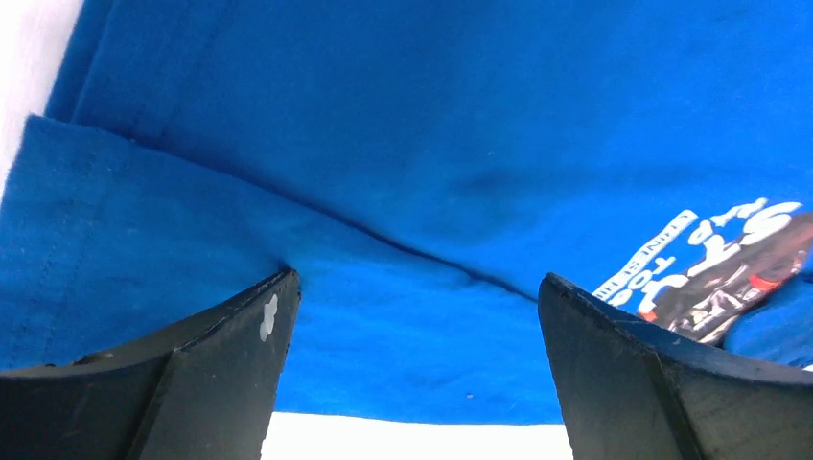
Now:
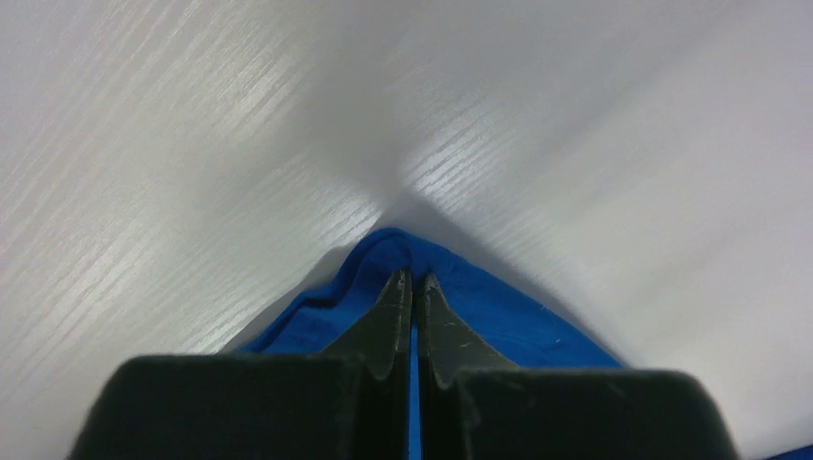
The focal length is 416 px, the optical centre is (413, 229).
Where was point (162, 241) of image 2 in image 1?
out of view
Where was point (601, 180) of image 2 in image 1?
out of view
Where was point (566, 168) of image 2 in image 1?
out of view
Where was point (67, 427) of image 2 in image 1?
out of view
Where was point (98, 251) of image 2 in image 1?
out of view
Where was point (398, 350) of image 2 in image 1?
on the gripper
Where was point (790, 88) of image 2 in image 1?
out of view
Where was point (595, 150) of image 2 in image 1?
out of view
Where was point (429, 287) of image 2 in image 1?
on the gripper
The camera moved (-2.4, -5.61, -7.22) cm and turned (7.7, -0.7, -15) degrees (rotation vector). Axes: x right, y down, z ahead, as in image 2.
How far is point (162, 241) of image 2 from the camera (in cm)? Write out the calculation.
Match in image 1: out of view, so can't triangulate
Depth ≈ 15.6 cm
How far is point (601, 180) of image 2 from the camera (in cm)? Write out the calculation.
Match in image 1: out of view, so can't triangulate
Depth ≈ 16.6 cm
